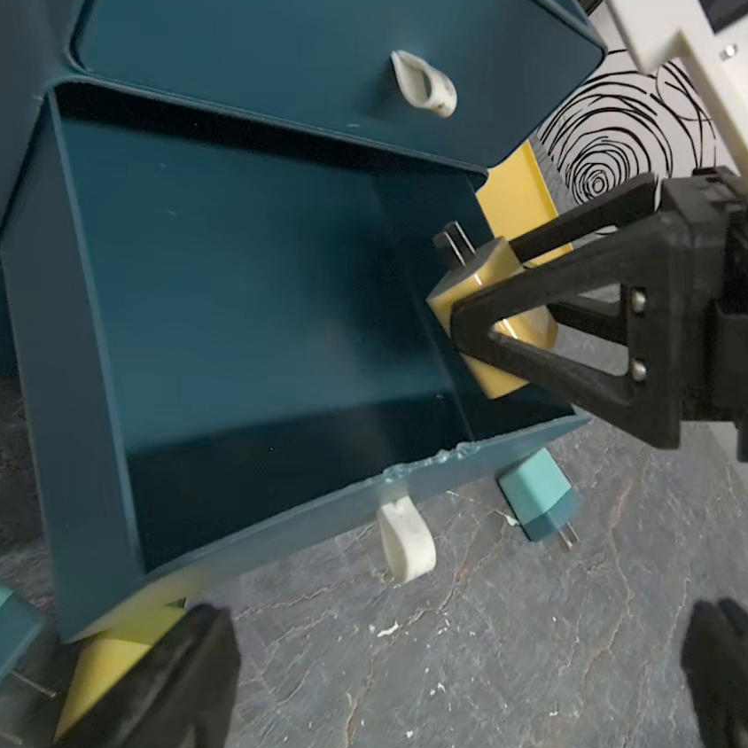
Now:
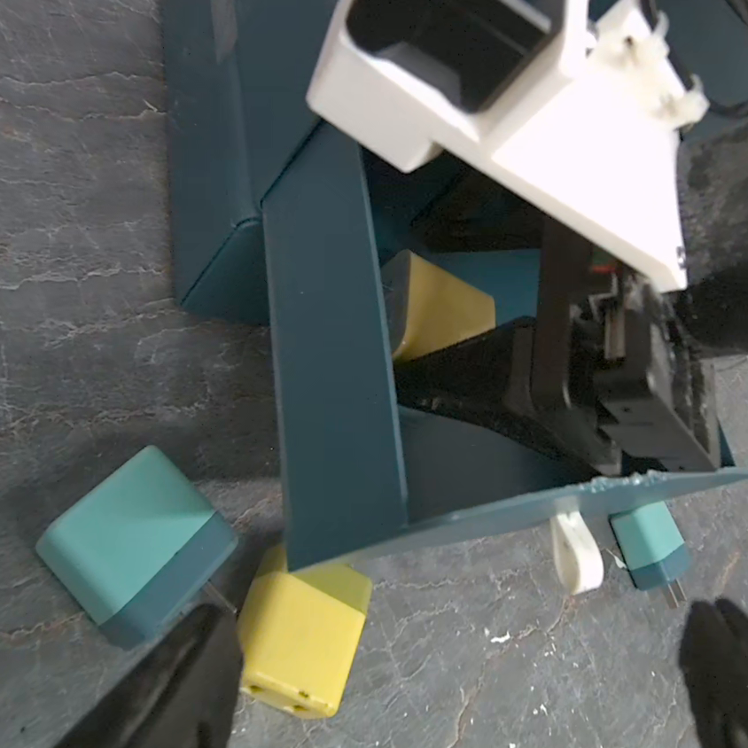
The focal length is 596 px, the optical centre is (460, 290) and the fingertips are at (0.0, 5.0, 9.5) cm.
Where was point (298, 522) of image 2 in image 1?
[63, 591]
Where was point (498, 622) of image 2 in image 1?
[384, 615]
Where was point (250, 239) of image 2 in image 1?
out of view
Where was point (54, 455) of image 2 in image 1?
out of view
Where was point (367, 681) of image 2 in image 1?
[237, 718]
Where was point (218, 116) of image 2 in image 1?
out of view
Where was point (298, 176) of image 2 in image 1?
[24, 213]
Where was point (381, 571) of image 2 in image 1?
[243, 599]
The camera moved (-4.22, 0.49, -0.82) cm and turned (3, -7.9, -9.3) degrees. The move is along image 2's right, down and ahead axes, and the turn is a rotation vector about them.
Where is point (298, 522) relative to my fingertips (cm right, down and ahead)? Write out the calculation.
In image 1: (63, 591)
Lens distortion: small
Without the rotation = (63, 591) rotated by (-3, 7.9, 9.3) degrees = (123, 546)
Shift in x = 123 - 298 = -175 px
Pixels from centre = 123 - 460 = -337 px
Depth = (focal length * move right - pixels from centre * move ahead) / shift = (596 * (-4.22) - (-337) * (-0.82)) / (-175) = (-2515.12 - 276.34) / (-175) = -2791.46 / (-175) = 16.0 cm
Right of the camera: about -4.3 cm
Down from the camera: about 5.8 cm
Offset = (right, down, depth) - fingertips = (-4.3, 5.8, 16.0) - (0.0, 5.0, 9.5) = (-4.3, 0.8, 6.5) cm
Between the fingers? no
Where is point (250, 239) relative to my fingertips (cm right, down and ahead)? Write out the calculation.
In image 1: out of view, so can't triangulate
Depth by eye: about 21.9 cm
Right of the camera: about -7.7 cm
Down from the camera: about -1.7 cm
Offset = (right, down, depth) - fingertips = (-7.7, -1.7, 21.9) - (0.0, 5.0, 9.5) = (-7.7, -6.7, 12.4) cm
Between the fingers? no
